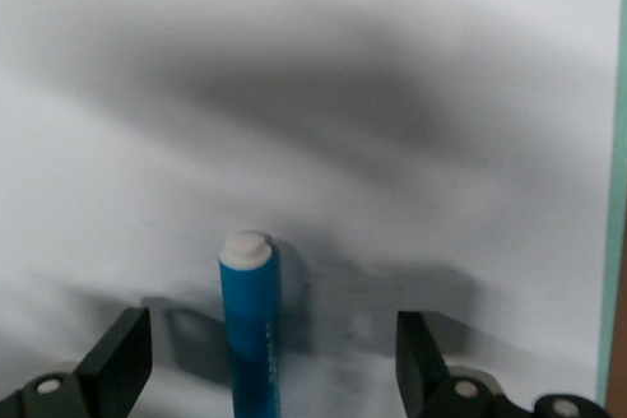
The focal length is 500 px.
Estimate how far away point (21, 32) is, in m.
0.138
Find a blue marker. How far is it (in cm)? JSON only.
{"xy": [250, 353], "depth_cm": 14.6}
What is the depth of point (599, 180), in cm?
14.0
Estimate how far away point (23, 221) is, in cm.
15.4
